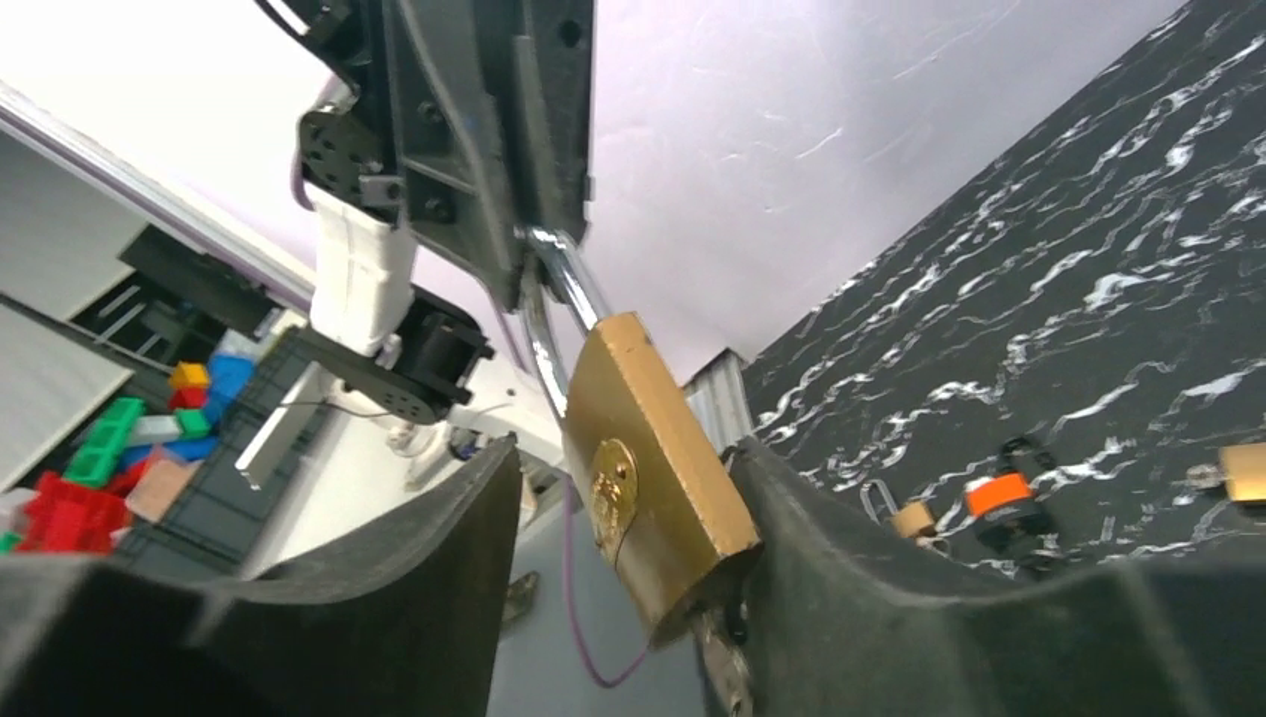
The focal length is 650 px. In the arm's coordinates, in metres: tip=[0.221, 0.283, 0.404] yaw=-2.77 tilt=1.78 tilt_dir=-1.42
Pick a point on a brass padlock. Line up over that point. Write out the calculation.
Brass padlock: at (674, 529)
Going straight down, the gripper lands: below the image
Offset right in the image ≈ 0.013 m
Offset up in the image ≈ -0.034 m (measured parallel to the ground, though from here the point appears above the landing spot)
Image right, in the arm's axes = (cos(yaw), sin(yaw)) = (cos(-2.77), sin(-2.77)) = (-0.932, -0.363)
Image up, in the arm's axes = (-sin(yaw), cos(yaw)) = (0.363, -0.932)
Move = offset right * image right + offset up * image up = 0.013 * (-0.932, -0.363) + (-0.034) * (0.363, -0.932) = (-0.024, 0.027) m
Goal = tip + move = (0.221, 0.283) + (-0.024, 0.027) = (0.197, 0.310) m
Length of the move = sqrt((-0.024)^2 + 0.027^2) = 0.036 m
Lined up to begin with (within 0.02 m)? 0.036 >= 0.02, so no
